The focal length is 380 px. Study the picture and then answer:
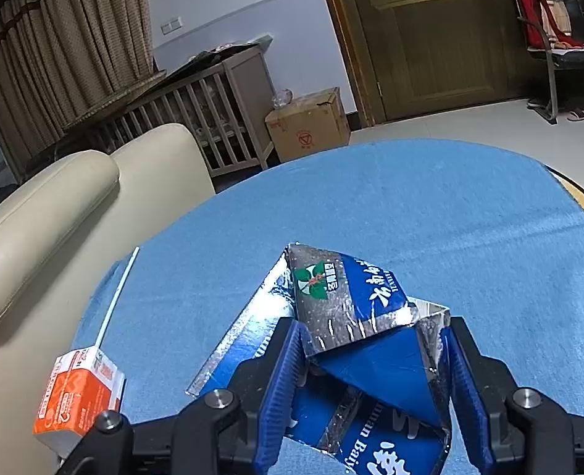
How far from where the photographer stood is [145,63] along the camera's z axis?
8.982 feet

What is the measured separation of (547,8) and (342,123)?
1708 mm

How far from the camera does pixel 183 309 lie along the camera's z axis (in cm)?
56.9

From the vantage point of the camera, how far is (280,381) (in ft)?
0.32

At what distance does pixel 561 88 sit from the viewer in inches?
83.20

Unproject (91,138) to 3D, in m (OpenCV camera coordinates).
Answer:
(-1.525, -0.705, 2.472)

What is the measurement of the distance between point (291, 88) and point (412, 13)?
106.9 centimetres

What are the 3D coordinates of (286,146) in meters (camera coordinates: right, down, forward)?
(-0.045, -0.605, 2.498)

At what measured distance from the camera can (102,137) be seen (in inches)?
96.34

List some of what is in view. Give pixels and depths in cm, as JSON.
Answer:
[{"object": "orange box", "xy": [81, 393], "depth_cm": 37.6}, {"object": "crumpled blue carton", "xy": [362, 362], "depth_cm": 11.3}, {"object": "cloth", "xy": [430, 202], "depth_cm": 56.1}]

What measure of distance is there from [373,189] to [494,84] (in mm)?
2471

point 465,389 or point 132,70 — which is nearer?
point 465,389

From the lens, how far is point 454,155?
0.66 metres

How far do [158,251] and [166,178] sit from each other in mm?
294

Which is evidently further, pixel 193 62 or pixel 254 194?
pixel 193 62

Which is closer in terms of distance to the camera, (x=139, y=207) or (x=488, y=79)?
(x=139, y=207)

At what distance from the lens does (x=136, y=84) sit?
2483 millimetres

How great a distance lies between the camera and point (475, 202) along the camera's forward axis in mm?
516
